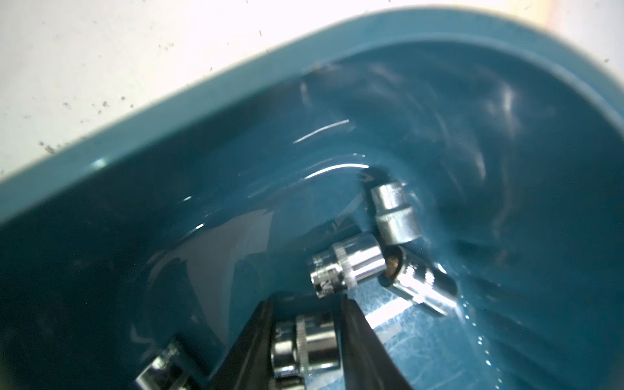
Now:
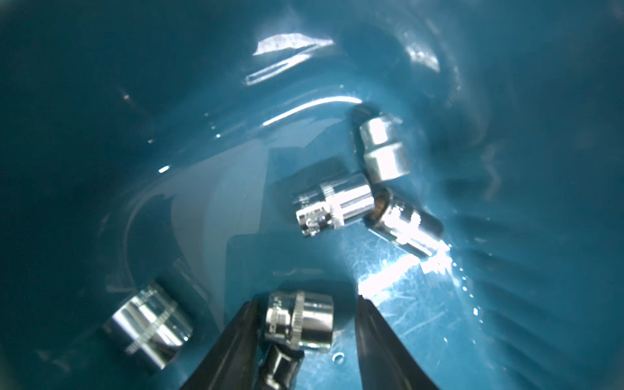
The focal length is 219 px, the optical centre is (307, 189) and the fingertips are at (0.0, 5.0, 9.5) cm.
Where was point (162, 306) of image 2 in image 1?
[181, 368]
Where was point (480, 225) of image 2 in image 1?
[493, 287]
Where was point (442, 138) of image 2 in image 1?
[451, 204]
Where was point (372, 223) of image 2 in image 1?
[386, 280]
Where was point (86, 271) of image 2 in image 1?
[113, 329]
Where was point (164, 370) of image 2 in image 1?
out of view
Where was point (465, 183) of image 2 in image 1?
[476, 247]
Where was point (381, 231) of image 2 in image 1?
[396, 289]
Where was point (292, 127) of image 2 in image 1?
[306, 189]
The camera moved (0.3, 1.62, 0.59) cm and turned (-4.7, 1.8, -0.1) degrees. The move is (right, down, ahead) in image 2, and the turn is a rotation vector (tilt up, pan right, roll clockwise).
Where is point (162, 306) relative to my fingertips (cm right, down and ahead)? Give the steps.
Same point in image 1: (181, 368)
Lens distortion: small, but non-square pixels can throw off triangulation
Estimated depth ≈ 8.3 cm
Right of the camera ≈ -5.5 cm
Down from the camera ≈ 4.2 cm
Offset = (right, down, depth) − fingertips = (-5.5, 4.2, 8.3) − (0.0, 5.0, 9.5) = (-5.5, -0.8, -1.2) cm
Between the fingers? no
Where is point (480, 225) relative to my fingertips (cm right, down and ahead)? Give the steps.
Same point in image 1: (493, 287)
Lens distortion: small
With the camera's turn undone = (493, 287) rotated by (4.7, -1.8, 0.1) degrees = (476, 264)
Disparity in y = 264 − 225 = 39 px
Pixels from centre = 264 − 189 = 75 px
Depth = (focal length × move down − pixels from centre × move ahead) / disparity = (219 × 1.62 − 75 × 0.59) / 39 = (354.78 − 44.25) / 39 = 310.53 / 39 = 8.0 cm
Right of the camera = (x − centre x) × depth / focal length = (480 − 307) × 8.0 / 219 = 6.3 cm
Down from the camera = (y − centre y) × depth / focal length = (225 − 189) × 8.0 / 219 = 1.3 cm
Offset = (right, down, depth) − fingertips = (6.3, 1.3, 8.0) − (0.0, 5.0, 9.5) = (6.3, -3.7, -1.5) cm
Between the fingers? no
